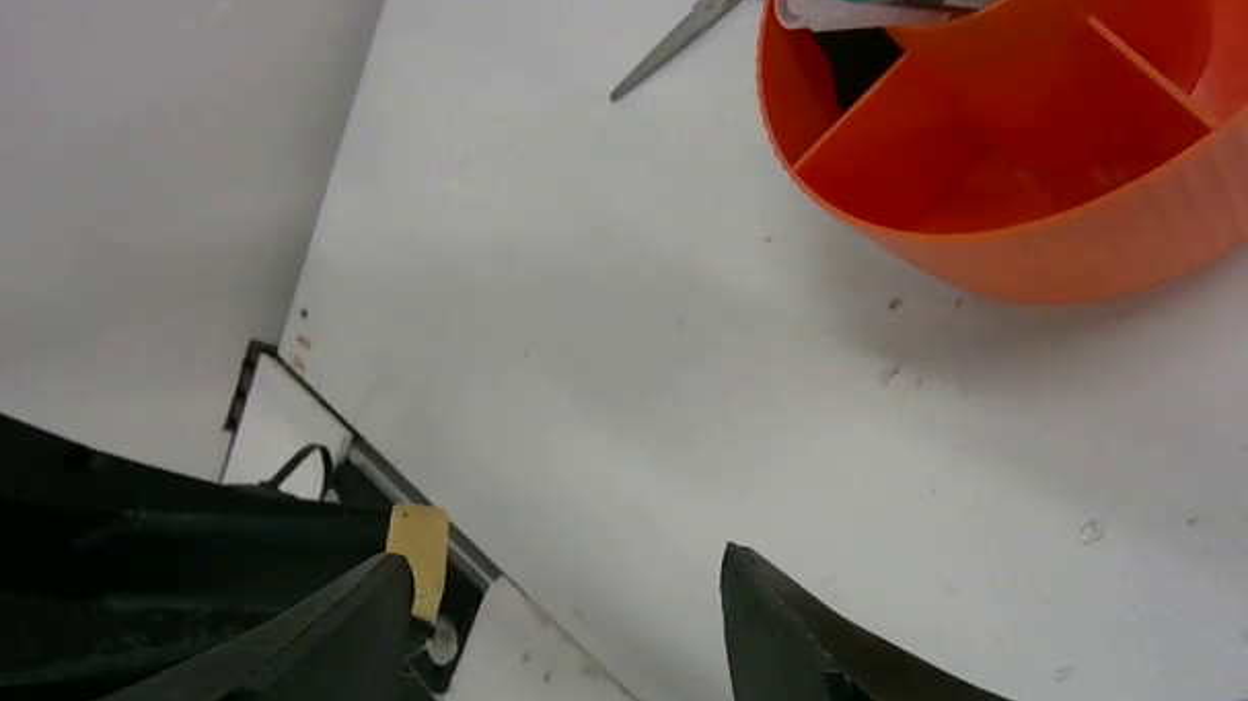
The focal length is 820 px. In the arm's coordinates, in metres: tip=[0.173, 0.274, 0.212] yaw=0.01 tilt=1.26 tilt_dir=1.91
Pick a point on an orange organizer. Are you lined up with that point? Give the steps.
Orange organizer: pixel (1049, 149)
Where the gripper would land if lowered vertically: (972, 607)
Offset right in the picture ≈ 0.058 m
Offset up in the picture ≈ 0.124 m
Picture right, in the arm's axes = (cos(yaw), sin(yaw)) = (cos(0.01), sin(0.01)) = (1.000, 0.010)
Picture up, in the arm's axes = (-sin(yaw), cos(yaw)) = (-0.010, 1.000)
Move = offset right × picture right + offset up × picture up = 0.058 × (1.000, 0.010) + 0.124 × (-0.010, 1.000) = (0.057, 0.125) m
New position = tip + move = (0.173, 0.274) + (0.057, 0.125) = (0.230, 0.399) m
Length of the move = √(0.057² + 0.125²) = 0.137 m
Lined up (within 0.02 m)? 0.137 ≥ 0.02, so no
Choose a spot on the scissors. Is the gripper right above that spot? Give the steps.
Scissors: pixel (706, 9)
Where the gripper would land if lowered vertically: (972, 607)
Offset right in the picture ≈ -0.082 m
Offset up in the picture ≈ 0.292 m
Picture right, in the arm's axes = (cos(yaw), sin(yaw)) = (cos(0.01), sin(0.01)) = (1.000, 0.010)
Picture up, in the arm's axes = (-sin(yaw), cos(yaw)) = (-0.010, 1.000)
Move = offset right × picture right + offset up × picture up = -0.082 × (1.000, 0.010) + 0.292 × (-0.010, 1.000) = (-0.085, 0.291) m
New position = tip + move = (0.173, 0.274) + (-0.085, 0.291) = (0.088, 0.565) m
Length of the move = √((-0.085)² + 0.291²) = 0.303 m
Lined up (within 0.02 m)? 0.303 ≥ 0.02, so no
